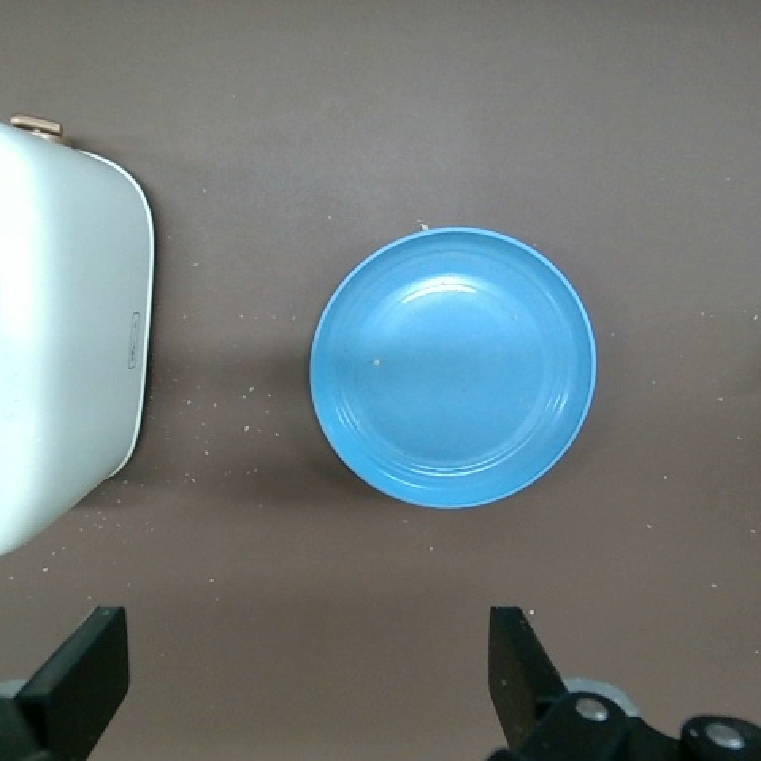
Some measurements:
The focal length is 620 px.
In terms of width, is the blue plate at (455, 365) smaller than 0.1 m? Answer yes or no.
No

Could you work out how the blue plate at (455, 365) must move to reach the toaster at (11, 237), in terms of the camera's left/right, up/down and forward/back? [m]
0.229 m left / 0.052 m up / 0.169 m back

